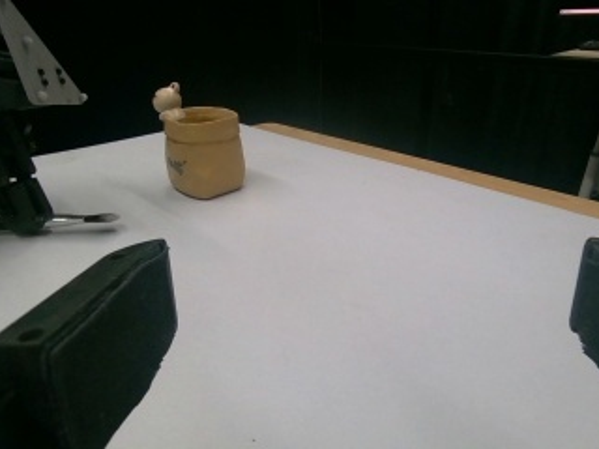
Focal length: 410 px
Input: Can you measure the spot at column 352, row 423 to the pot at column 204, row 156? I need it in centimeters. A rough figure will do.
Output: 29
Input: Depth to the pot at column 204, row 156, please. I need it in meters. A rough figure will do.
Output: 0.40
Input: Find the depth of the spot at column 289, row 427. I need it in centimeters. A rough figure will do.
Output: 19
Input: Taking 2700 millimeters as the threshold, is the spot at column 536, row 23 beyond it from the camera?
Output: No
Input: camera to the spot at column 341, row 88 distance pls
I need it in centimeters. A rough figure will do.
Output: 146
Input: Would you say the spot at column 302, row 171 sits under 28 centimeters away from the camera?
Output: No
